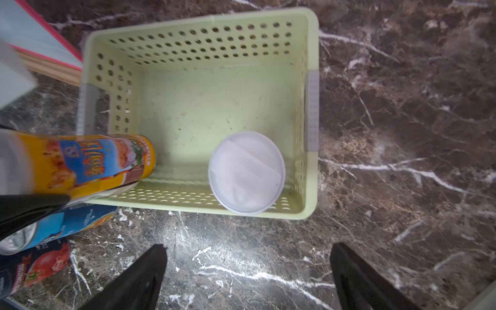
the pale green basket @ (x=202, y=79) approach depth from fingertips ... 9.7 inches
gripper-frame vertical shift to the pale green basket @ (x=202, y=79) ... 2.5 inches up
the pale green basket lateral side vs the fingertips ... left
